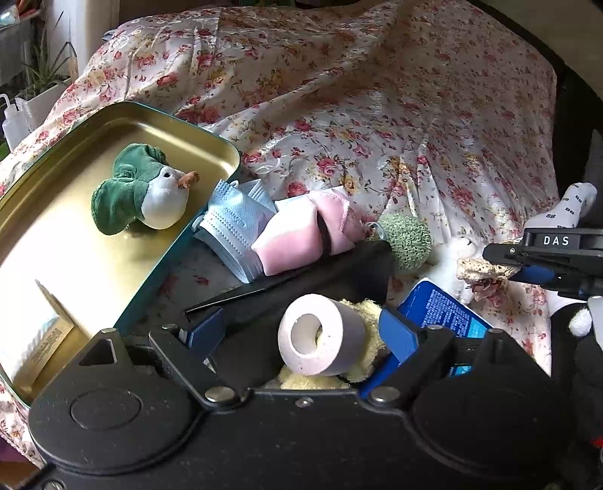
Q: Of the surface at 428,354 and the surface at 164,179, which is a longer way from the camera? Answer in a sentence.
A: The surface at 164,179 lies farther out.
Q: please estimate depth for the surface at 264,226
Answer in a sentence.
A: The camera is 21.4cm from the surface at 264,226.
Q: Which would the camera see as farther away: the surface at 492,213 or the surface at 434,76? Tell me briefly.
A: The surface at 434,76.
Q: What's the distance to the surface at 242,356 from the camera position? Tell me briefly.
A: Depth: 16.2cm.
Q: need distance the surface at 264,226 to the surface at 434,76
Answer in a sentence.
A: It's about 67.4cm.
